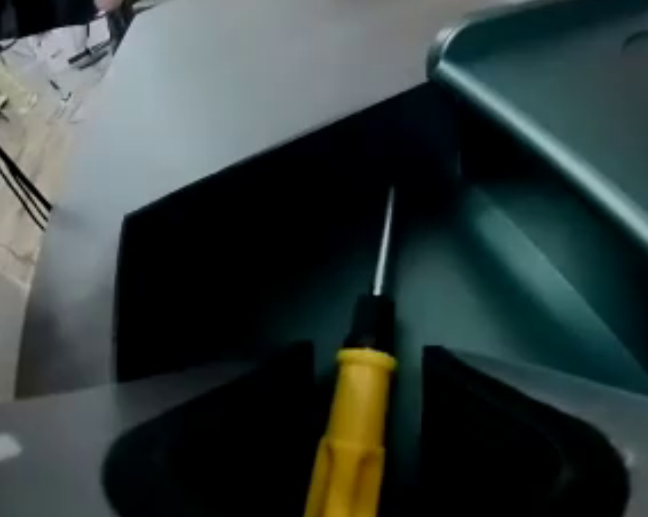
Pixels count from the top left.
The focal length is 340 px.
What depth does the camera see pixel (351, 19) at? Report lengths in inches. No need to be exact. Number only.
12
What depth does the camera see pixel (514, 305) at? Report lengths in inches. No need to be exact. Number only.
5
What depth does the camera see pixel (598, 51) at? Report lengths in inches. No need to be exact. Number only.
3
